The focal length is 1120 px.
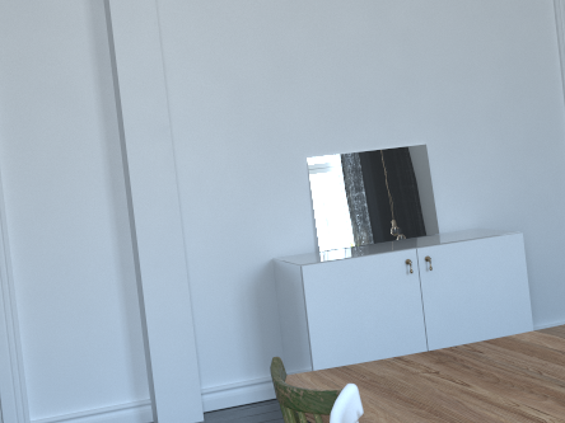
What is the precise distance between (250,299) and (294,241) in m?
0.38

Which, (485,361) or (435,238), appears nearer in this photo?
(485,361)

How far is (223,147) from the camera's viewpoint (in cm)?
588

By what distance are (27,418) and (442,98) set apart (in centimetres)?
274

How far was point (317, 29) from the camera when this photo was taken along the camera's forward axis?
237 inches

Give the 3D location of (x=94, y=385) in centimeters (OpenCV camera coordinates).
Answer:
(-93, 86, 575)

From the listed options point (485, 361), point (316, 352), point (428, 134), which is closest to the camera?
point (485, 361)

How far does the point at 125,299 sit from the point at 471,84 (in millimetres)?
2236

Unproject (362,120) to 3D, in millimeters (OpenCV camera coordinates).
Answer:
(434, -500, 6085)

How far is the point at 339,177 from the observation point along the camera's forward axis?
6036 millimetres

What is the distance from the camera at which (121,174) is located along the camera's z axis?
5.75 m

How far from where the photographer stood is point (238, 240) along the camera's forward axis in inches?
233

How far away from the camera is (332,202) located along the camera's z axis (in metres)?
6.02

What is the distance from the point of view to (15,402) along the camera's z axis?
5.62 meters

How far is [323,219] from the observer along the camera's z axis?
6000 mm

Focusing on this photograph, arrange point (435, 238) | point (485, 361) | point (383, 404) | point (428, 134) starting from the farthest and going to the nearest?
point (435, 238), point (428, 134), point (485, 361), point (383, 404)

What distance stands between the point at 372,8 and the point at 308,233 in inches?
50.5

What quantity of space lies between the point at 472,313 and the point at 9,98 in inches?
99.8

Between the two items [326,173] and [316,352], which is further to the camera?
[326,173]

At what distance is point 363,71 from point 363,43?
0.50 ft

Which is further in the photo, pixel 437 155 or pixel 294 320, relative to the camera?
pixel 437 155

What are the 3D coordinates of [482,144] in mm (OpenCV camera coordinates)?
(1137, -382, 6281)

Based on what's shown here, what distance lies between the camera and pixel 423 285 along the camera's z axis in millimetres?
5600
